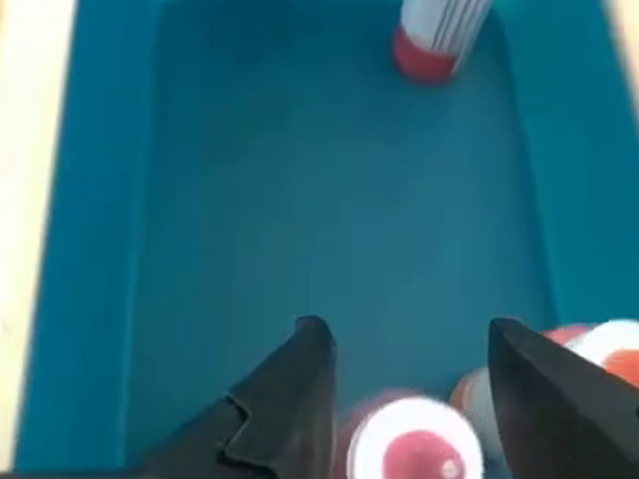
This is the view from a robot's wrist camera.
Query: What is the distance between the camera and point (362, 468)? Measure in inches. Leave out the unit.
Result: 4.8
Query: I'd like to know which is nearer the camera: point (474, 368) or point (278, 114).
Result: point (474, 368)
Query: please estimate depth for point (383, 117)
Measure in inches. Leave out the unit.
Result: 10.5
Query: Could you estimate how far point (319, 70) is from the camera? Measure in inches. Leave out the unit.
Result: 10.8
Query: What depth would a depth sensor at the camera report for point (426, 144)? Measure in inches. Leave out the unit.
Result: 10.4
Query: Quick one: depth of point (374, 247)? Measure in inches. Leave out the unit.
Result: 9.7
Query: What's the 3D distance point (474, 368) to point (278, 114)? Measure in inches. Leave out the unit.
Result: 5.3
